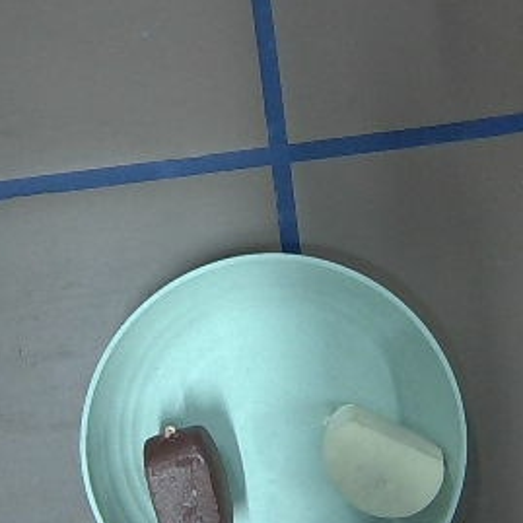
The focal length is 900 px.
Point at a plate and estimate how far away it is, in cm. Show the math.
Position in the image: (259, 335)
Opposite edges: (80, 443), (465, 443)
Span in pixels = 465 - 80 = 385 px
Actual span ≈ 19.7 cm
Distance = focal length × actual span / span in pixels = 900 × 19.7 / 385 = 46.1 cm
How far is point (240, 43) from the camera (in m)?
0.471
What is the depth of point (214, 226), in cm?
48.0
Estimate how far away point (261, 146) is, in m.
0.476
